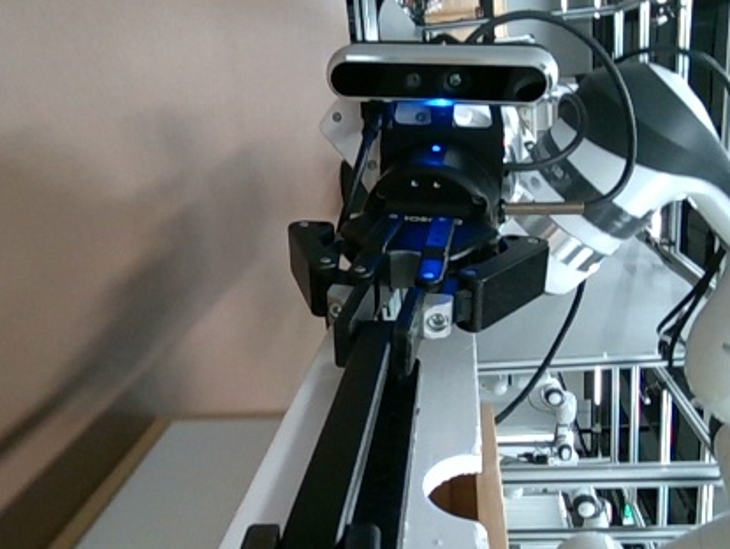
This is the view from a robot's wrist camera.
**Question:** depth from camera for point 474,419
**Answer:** 26.9 cm

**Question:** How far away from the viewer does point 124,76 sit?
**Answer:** 41.0 cm

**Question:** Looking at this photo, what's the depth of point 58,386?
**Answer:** 32.1 cm

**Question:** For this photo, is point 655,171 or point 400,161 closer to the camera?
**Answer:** point 400,161

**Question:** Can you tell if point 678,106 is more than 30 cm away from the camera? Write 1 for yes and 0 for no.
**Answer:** 1

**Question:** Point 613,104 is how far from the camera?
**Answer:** 45.2 cm

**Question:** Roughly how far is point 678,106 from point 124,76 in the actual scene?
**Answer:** 35.9 cm

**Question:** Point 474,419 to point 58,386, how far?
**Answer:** 19.7 cm

